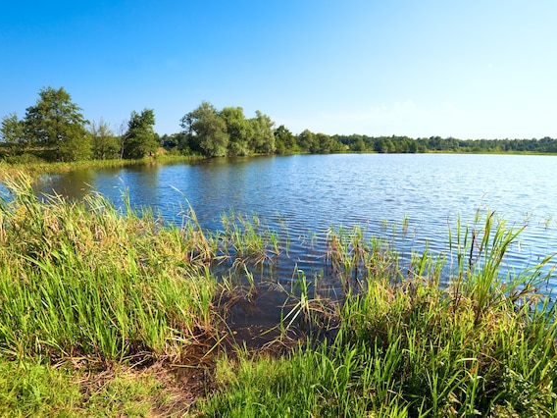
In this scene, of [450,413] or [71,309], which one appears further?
[71,309]

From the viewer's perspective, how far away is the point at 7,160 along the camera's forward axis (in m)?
37.8

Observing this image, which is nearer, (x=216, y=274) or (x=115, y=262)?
(x=115, y=262)

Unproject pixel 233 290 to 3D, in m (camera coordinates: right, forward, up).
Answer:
(-0.97, 6.45, -1.81)

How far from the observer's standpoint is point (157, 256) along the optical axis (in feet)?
16.5

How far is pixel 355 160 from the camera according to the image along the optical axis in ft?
227

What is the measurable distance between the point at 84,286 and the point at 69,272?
1.07ft

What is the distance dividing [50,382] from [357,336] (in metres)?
3.54

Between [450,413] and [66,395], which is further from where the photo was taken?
[66,395]

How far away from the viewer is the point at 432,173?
35407mm

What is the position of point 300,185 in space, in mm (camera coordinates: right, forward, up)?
(1875, 24211, 1919)

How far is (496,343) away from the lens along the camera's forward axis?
3.03 meters

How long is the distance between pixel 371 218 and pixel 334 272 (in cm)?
621

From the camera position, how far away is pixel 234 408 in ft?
8.94

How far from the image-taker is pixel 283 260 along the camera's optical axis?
28.1ft

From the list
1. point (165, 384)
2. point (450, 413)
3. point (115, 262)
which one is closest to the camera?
point (450, 413)

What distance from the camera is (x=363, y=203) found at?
16.4m

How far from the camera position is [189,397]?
3317mm

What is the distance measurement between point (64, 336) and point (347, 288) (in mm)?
5179

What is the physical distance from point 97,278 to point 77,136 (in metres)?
50.2

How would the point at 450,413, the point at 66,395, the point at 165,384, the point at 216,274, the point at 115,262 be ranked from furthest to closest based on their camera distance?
the point at 216,274
the point at 115,262
the point at 165,384
the point at 66,395
the point at 450,413

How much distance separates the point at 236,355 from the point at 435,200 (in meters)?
16.2

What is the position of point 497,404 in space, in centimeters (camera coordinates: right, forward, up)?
(188, 245, -168)
